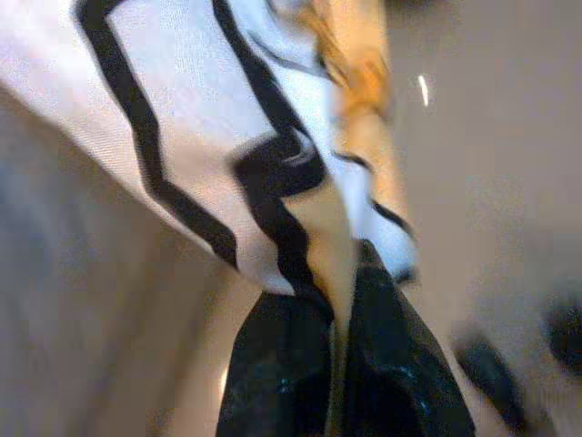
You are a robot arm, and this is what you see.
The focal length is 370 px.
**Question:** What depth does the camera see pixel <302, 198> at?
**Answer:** It's 6.6 centimeters away.

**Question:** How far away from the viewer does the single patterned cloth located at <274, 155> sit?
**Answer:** The depth is 7.0 centimeters.

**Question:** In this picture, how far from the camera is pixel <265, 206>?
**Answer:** Somewhere near 6.5 centimeters.

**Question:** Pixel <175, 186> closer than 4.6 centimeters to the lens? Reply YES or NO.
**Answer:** NO.

